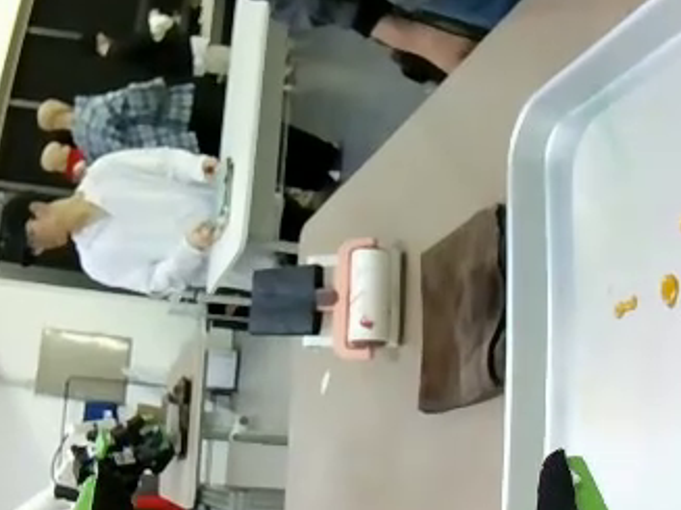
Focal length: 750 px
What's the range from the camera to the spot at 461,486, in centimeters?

64.3 centimeters

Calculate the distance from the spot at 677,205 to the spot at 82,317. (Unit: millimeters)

5821 millimeters

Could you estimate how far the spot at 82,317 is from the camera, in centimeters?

577.0 centimeters

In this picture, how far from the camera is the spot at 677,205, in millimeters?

424 millimeters

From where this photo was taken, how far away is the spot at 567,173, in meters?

0.548 meters

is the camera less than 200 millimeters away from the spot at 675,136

no

